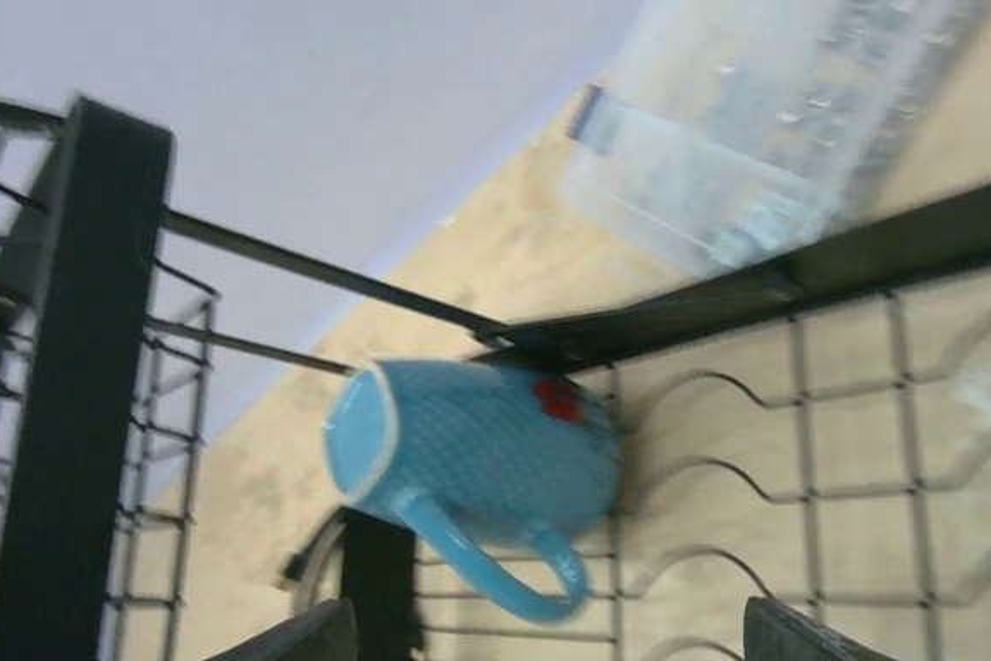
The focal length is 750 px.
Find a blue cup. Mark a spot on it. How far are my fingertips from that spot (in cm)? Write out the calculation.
Where the fingertips would meet: pixel (543, 607), depth ≈ 14.6 cm
Blue cup: pixel (468, 446), depth ≈ 27.8 cm
Forward = object depth - fingertip depth = 27.8 - 14.6 = 13.2 cm
Right of the fingertips ≈ -3.0 cm
Down from the fingertips ≈ -2.7 cm
Total distance = √(forward² + right² + down²) = √(13.2² + (-3.0)² + (-2.7)²) = 13.8 cm
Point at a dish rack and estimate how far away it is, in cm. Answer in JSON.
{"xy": [52, 345], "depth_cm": 13.2}
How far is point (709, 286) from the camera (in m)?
0.253
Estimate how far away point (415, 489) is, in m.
0.270
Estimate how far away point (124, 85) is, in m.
0.393
